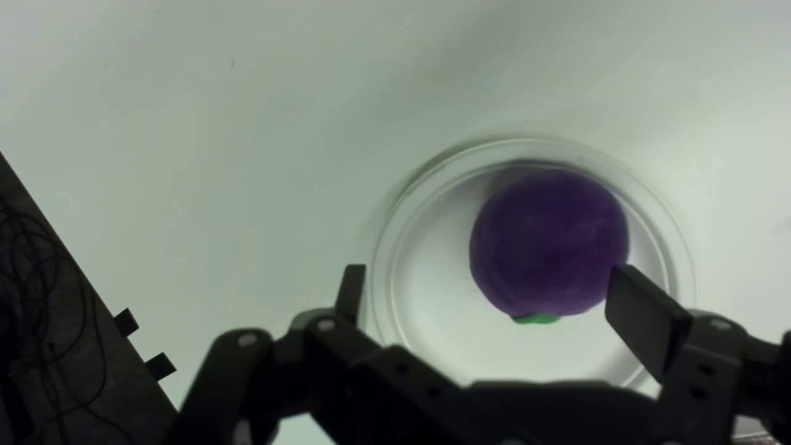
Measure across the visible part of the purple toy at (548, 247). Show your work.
Physical size ≈ 7.2 cm
Edges: (541, 171), (556, 316)
Size in the image = √((556 − 541)² + (316 − 171)²) = 146 px
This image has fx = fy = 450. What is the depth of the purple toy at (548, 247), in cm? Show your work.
Distance = focal length × physical size ÷ size in the image = 450 × 7.2 ÷ 146 = 22.2 cm
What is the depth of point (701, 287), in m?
0.250
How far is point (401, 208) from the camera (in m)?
0.271
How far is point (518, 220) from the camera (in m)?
0.211
